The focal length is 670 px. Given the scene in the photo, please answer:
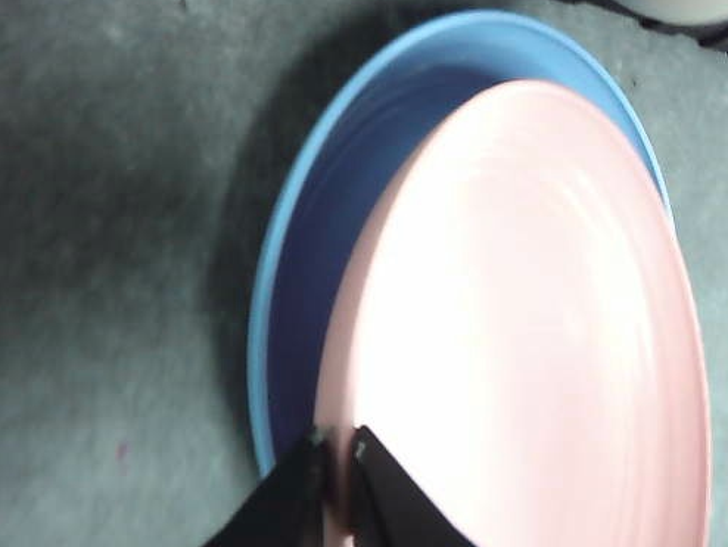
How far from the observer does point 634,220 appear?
0.794ft

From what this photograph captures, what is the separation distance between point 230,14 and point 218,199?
50mm

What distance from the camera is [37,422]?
148mm

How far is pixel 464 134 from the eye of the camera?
6.75 inches

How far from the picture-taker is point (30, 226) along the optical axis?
14.7cm

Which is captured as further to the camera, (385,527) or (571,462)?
(571,462)

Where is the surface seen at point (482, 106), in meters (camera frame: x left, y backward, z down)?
(-0.030, -0.172, -0.042)

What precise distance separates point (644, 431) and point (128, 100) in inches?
8.25

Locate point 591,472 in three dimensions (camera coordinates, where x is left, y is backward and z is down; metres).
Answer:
(-0.081, -0.241, 0.071)

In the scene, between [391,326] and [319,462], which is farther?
[391,326]

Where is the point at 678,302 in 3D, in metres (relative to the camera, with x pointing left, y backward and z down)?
(-0.116, -0.253, 0.011)

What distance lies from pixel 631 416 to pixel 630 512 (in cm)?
3.4

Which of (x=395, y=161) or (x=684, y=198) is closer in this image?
(x=395, y=161)

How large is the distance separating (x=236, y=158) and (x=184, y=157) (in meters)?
0.015

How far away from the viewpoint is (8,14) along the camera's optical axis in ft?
0.475

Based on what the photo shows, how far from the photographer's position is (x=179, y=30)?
0.170 m

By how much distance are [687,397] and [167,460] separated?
0.191 metres

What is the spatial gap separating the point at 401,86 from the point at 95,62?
0.086 meters

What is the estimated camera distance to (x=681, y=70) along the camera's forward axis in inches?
13.18

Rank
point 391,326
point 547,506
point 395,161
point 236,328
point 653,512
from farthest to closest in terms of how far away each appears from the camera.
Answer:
point 653,512 → point 547,506 → point 395,161 → point 236,328 → point 391,326

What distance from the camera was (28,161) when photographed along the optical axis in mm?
147

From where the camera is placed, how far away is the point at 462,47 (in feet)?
0.683

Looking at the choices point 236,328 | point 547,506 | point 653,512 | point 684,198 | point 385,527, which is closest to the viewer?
point 385,527
